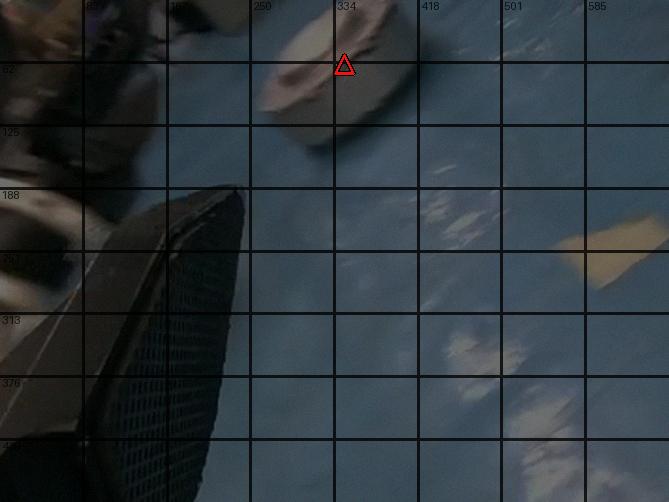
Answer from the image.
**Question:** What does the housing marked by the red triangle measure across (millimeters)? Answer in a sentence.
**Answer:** To grasp the housing marked by the red triangle, the gripper must open about 85 millimeters.

